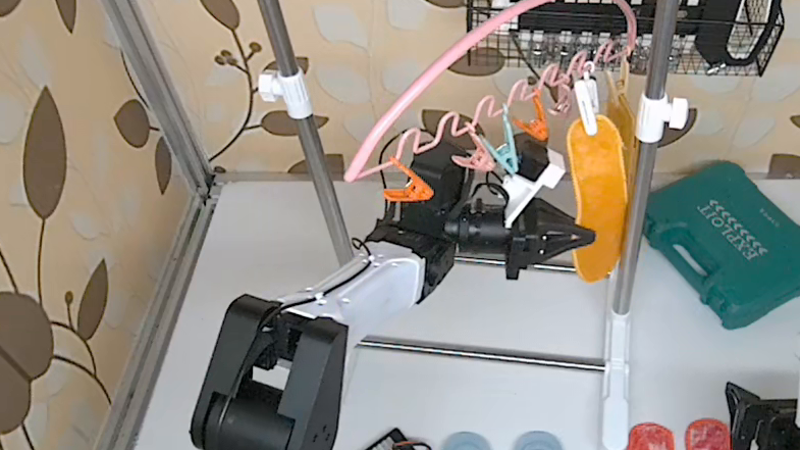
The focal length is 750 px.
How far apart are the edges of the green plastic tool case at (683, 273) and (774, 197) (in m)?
0.19
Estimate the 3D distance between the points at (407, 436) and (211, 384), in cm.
41.7
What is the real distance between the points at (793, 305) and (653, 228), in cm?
22.4
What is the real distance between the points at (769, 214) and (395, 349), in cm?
58.1
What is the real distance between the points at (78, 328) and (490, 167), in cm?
58.9
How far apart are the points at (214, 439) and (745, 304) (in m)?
0.72
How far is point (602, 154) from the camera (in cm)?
80.6
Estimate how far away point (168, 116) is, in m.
1.15
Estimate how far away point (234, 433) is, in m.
0.55
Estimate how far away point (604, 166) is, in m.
0.81
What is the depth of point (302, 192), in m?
0.88
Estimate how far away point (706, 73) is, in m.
0.91
